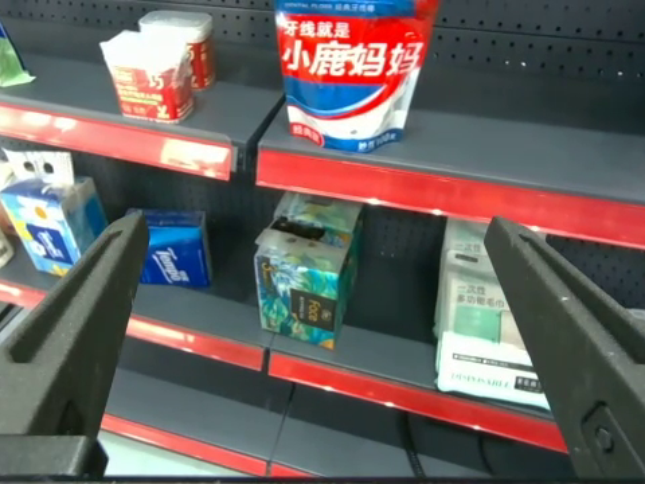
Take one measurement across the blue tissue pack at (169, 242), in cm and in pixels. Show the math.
Physical size ≈ 13.7 cm
Edges: (169, 211), (169, 284)
Size in the image = 284 - 211 = 73 px
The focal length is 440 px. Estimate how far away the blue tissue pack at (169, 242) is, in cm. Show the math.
Depth = focal length · physical size / size in the image = 440 · 13.7 / 73 = 82.6 cm
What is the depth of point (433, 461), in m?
0.937
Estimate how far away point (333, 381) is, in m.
0.701
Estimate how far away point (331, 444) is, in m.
0.950
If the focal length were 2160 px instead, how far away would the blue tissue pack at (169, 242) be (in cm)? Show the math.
Depth = focal length · physical size / size in the image = 2160 · 13.7 / 73 = 405.4 cm
